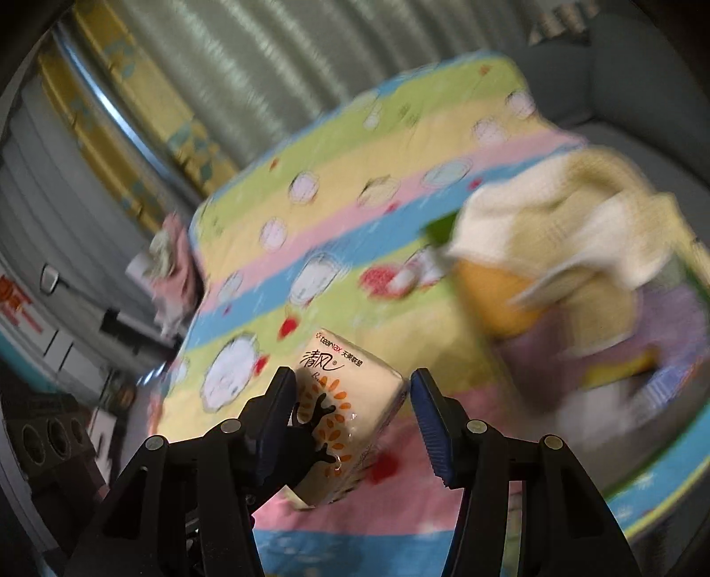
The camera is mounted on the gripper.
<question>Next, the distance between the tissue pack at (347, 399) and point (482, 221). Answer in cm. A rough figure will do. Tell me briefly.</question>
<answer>The straight-line distance between the tissue pack at (347, 399) and point (482, 221) is 18 cm.</answer>
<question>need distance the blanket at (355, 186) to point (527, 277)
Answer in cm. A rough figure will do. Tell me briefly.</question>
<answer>The distance separating the blanket at (355, 186) and point (527, 277) is roughly 48 cm.</answer>
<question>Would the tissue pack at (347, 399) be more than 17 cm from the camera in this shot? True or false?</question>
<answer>false</answer>
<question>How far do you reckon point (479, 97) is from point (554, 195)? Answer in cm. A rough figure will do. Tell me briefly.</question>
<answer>The segment joining point (479, 97) and point (554, 195) has a length of 48 cm.</answer>
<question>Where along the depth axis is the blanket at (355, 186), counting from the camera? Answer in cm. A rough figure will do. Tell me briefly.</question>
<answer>The distance from the camera to the blanket at (355, 186) is 57 cm.</answer>
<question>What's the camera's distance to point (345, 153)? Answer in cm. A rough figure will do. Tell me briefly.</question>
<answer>Looking through the camera, point (345, 153) is about 54 cm away.</answer>
